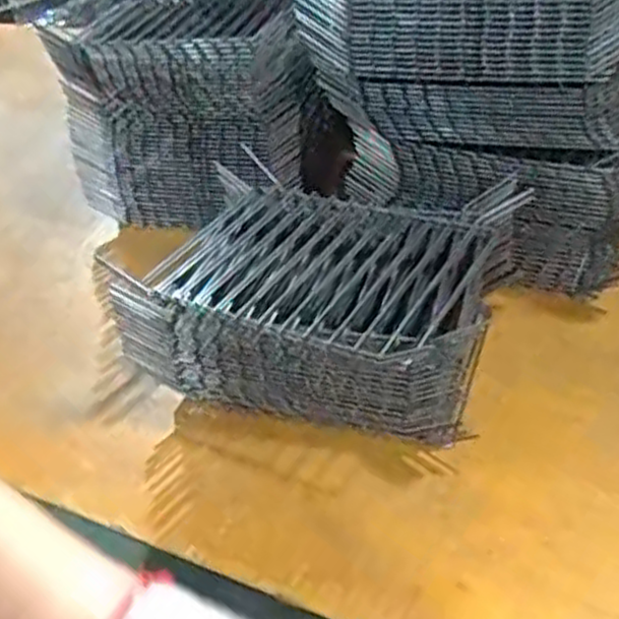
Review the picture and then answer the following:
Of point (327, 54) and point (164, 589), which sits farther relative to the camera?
point (327, 54)

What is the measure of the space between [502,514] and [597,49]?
0.392 m

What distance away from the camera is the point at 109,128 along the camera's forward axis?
3.091 feet

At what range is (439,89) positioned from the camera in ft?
2.325

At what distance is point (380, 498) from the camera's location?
59.2 centimetres

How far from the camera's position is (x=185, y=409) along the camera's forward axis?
692mm

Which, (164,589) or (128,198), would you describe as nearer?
(164,589)

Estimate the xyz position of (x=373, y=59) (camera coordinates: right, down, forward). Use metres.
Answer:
(0.060, -0.234, 0.713)

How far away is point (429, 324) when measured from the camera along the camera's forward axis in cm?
58.2

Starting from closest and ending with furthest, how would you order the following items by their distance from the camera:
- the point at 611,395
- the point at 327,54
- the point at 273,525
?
the point at 273,525
the point at 611,395
the point at 327,54

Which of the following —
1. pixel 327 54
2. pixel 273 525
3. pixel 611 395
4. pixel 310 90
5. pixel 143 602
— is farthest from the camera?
pixel 310 90

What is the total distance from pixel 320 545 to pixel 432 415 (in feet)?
0.420

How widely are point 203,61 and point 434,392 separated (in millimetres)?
483

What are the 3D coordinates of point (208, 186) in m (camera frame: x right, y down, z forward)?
(-0.119, -0.146, 0.911)

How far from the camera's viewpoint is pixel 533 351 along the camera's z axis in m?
0.720

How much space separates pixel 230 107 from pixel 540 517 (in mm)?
549

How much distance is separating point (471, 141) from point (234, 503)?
398mm

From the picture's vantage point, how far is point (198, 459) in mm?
640

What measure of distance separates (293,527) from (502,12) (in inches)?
18.03

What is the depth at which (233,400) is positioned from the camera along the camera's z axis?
0.670m

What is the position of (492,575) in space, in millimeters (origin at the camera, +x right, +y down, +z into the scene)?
(126, 184, 533)

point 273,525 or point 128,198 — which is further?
point 128,198

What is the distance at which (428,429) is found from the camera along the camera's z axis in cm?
60.2
